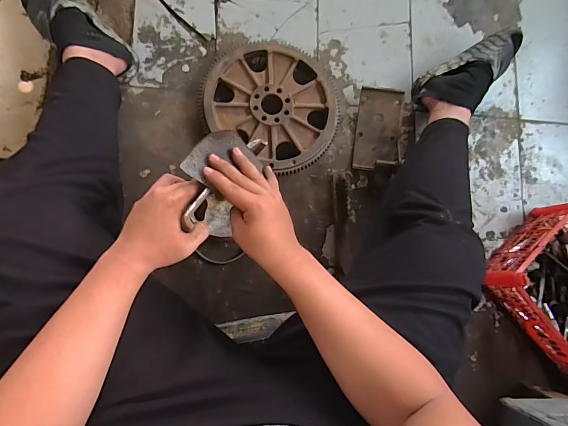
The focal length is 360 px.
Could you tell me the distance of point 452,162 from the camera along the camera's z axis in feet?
2.405

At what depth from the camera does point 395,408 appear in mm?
402

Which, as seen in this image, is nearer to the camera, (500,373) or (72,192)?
(72,192)

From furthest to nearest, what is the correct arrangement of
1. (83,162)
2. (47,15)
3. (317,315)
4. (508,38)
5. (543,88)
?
(543,88)
(508,38)
(47,15)
(83,162)
(317,315)

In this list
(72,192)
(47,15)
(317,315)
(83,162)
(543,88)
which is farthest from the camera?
(543,88)

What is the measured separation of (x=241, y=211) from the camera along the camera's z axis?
1.526ft

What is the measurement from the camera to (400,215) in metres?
0.663

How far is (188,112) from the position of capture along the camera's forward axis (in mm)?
818

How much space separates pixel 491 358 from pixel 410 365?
21.29 inches

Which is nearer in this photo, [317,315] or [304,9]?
[317,315]

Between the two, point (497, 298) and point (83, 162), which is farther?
point (497, 298)

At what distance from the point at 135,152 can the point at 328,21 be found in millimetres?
555

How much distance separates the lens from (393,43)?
0.898 meters

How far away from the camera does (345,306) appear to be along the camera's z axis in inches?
17.62

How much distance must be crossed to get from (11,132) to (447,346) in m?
0.925

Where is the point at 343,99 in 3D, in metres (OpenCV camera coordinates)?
(0.144, -0.277, 0.876)

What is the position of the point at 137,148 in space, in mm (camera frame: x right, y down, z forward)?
(-321, -142, 792)

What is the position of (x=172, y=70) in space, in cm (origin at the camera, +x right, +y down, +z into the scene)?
(-25.5, -32.5, 82.1)

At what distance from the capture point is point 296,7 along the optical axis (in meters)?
0.875

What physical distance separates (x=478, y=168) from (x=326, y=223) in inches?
16.47

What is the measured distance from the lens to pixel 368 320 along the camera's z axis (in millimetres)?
442

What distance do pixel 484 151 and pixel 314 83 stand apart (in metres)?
0.465

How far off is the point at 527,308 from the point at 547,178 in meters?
0.358
